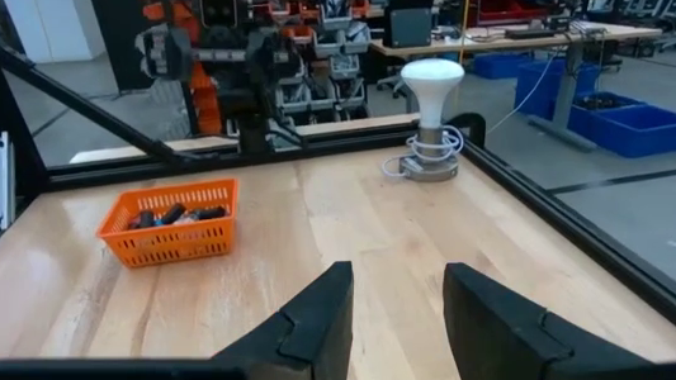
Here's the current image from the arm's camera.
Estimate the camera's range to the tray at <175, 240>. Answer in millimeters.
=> approximately 480 millimeters
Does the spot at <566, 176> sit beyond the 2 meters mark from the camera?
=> yes
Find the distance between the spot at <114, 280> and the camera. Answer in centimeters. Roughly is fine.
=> approximately 47 centimeters
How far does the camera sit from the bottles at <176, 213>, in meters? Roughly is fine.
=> approximately 0.52 meters
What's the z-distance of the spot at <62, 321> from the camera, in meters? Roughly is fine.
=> approximately 0.42 meters
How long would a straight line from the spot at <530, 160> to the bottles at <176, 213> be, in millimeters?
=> approximately 2570 millimeters
